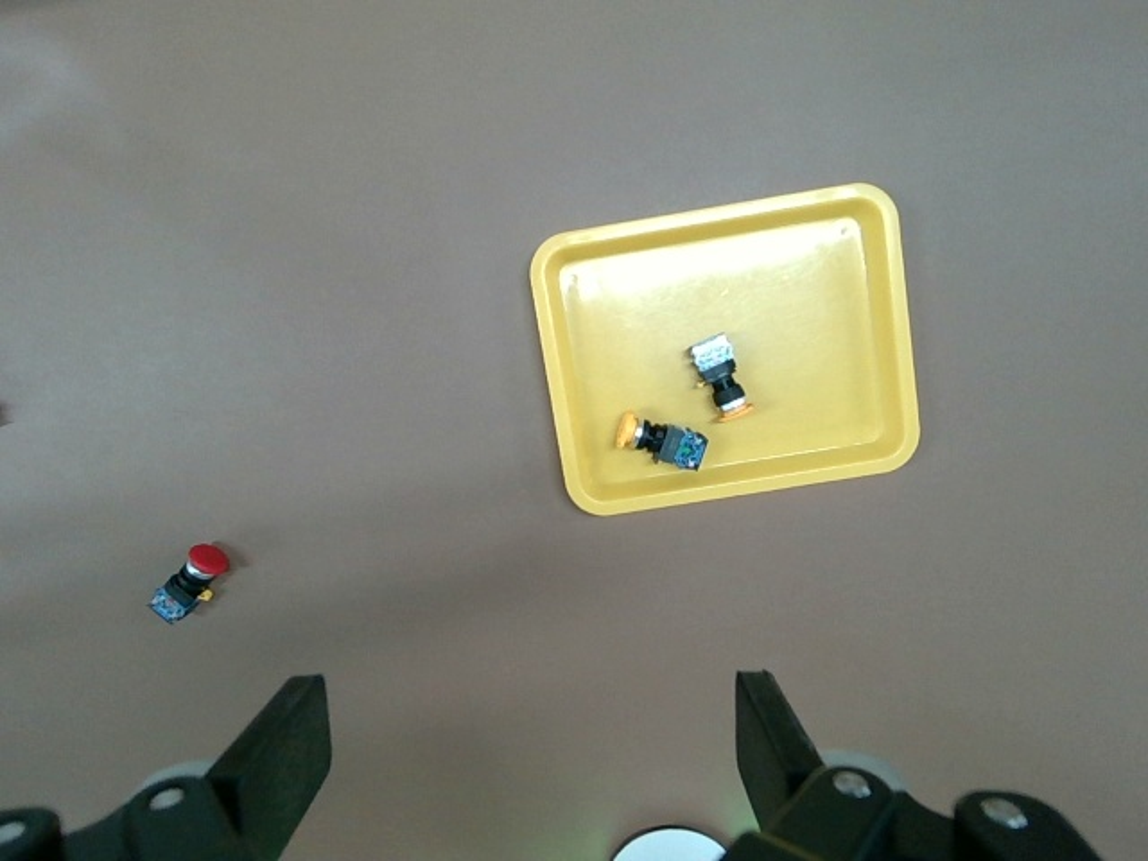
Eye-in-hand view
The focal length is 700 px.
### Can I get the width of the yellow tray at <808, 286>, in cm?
33 centimeters

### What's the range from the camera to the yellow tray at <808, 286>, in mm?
648 millimeters

